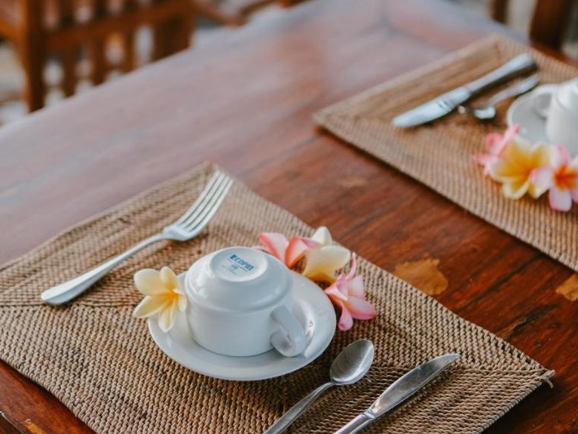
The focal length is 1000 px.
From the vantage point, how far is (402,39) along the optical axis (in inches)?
53.0

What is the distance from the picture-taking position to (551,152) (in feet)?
3.47

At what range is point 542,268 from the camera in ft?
3.25

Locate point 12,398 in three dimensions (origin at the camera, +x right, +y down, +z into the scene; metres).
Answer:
(-0.22, 0.15, 0.80)

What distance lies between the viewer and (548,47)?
4.55 feet

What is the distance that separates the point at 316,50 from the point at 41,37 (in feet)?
2.87

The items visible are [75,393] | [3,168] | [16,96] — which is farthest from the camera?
[16,96]

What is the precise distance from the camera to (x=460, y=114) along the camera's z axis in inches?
47.3

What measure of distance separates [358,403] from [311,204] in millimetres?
278

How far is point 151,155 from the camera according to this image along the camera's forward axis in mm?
1089

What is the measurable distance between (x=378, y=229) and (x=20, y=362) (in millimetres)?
387

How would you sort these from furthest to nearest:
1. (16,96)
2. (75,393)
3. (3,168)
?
(16,96) > (3,168) > (75,393)

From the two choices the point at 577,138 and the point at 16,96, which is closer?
the point at 577,138

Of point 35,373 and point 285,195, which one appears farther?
point 285,195

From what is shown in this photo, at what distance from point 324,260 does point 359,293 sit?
0.16ft

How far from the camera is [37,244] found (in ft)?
3.12

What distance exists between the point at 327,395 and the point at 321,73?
0.54 metres

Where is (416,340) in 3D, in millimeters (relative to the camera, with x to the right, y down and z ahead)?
(112, 109, 889)

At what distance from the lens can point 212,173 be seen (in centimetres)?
107

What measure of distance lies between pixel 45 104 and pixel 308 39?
1009 mm

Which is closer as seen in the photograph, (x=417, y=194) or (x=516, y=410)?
(x=516, y=410)

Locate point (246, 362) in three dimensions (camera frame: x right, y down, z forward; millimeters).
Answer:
(-36, 120, 830)

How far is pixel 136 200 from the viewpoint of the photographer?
3.33 ft
